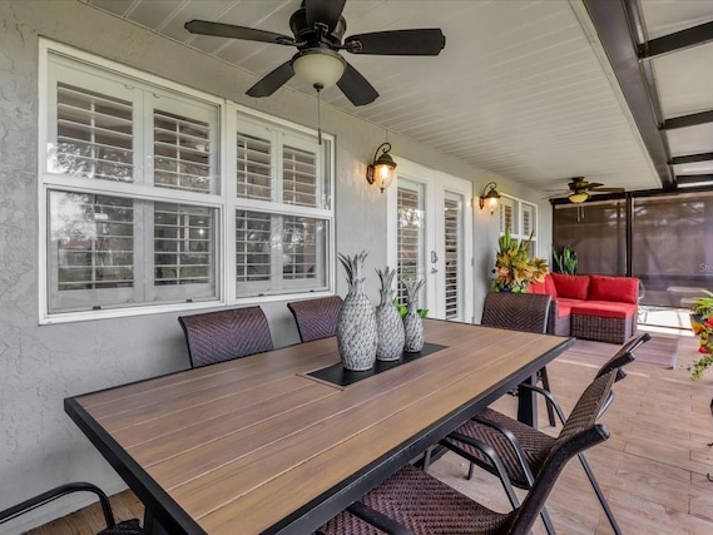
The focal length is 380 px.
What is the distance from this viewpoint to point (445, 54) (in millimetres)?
2465

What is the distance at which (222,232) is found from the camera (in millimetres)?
2555

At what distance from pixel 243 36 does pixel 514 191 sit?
19.1 feet

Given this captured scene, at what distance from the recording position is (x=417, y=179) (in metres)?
4.40

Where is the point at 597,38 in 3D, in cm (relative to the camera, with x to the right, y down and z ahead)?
(142, -136, 229)

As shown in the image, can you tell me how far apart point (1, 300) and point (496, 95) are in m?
3.47

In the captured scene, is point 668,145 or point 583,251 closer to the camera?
point 668,145

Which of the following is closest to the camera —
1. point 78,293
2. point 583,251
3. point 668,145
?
point 78,293

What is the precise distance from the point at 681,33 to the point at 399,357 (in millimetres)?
2610

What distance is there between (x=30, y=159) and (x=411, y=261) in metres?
3.39

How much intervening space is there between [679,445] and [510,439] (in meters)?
1.97

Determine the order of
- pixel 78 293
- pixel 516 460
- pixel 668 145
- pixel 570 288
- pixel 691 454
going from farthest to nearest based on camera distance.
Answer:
pixel 570 288 → pixel 668 145 → pixel 691 454 → pixel 78 293 → pixel 516 460

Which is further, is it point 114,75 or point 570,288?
point 570,288

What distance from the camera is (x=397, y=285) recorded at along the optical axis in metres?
4.18

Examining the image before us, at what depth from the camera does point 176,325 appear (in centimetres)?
230

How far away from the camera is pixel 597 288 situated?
20.0 feet

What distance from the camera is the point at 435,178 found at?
4.65 meters

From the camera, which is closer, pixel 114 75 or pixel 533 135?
pixel 114 75

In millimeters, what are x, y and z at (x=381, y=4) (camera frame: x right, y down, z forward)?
(128, -1367, 1974)

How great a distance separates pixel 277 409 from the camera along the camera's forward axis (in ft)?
4.09

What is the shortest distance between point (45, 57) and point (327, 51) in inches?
56.4

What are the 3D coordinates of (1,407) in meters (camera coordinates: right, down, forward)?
(-1.64, 0.65, 1.71)

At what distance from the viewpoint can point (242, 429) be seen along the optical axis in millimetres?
1102
